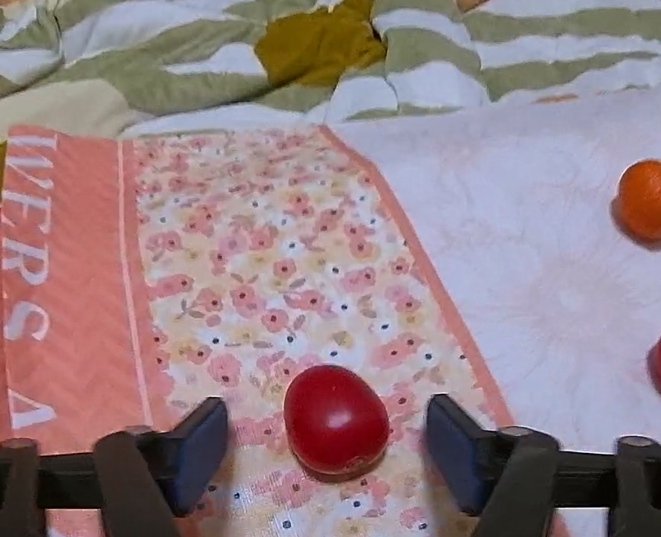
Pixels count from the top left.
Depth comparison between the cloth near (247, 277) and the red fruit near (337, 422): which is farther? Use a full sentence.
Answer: In terms of distance to the camera, between the cloth near (247, 277) and the red fruit near (337, 422) the larger belongs to the cloth.
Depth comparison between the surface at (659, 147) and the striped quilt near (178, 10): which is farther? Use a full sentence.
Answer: In terms of distance to the camera, between the surface at (659, 147) and the striped quilt near (178, 10) the larger belongs to the striped quilt near (178, 10).
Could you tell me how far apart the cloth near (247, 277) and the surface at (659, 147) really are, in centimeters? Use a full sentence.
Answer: As the crow flies, the cloth near (247, 277) to the surface at (659, 147) is 23.7 cm.
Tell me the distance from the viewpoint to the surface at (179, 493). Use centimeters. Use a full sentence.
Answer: The surface at (179, 493) appears at a camera distance of 10.2 cm.
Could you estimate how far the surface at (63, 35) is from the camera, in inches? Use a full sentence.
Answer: The camera sees the surface at (63, 35) at a depth of 25.6 in.
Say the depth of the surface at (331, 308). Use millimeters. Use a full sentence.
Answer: The surface at (331, 308) sits 204 mm from the camera.
